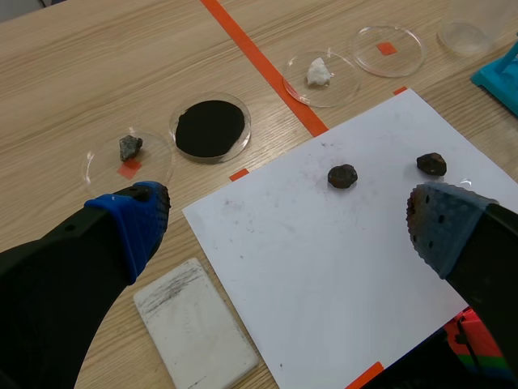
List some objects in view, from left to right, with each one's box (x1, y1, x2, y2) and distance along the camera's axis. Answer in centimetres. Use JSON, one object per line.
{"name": "clear petri dish", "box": [83, 127, 172, 197], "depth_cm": 33.6}
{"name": "blue plastic object", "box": [85, 182, 170, 284], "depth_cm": 9.9}
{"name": "red plastic object", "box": [117, 159, 142, 180], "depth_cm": 33.7}
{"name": "gray rock", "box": [119, 135, 143, 162], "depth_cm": 32.9}
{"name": "clear petri dish", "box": [169, 92, 251, 164], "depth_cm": 35.5}
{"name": "black powder", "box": [176, 100, 245, 157], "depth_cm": 35.5}
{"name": "white paper sheet", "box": [184, 91, 518, 389], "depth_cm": 29.6}
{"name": "clear petri dish", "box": [283, 51, 359, 108], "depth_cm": 38.5}
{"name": "white rock", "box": [307, 58, 331, 86], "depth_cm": 37.6}
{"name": "dark brown rock", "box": [328, 165, 358, 189], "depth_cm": 31.3}
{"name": "clear petri dish", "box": [351, 25, 426, 77], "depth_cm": 41.0}
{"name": "red plastic object", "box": [376, 42, 397, 56], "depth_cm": 41.1}
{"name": "blue plastic object", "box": [407, 182, 497, 279], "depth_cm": 9.5}
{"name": "dark brown rock", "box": [417, 152, 447, 176], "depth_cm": 31.6}
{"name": "clear plastic cup", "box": [439, 0, 516, 53], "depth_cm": 38.5}

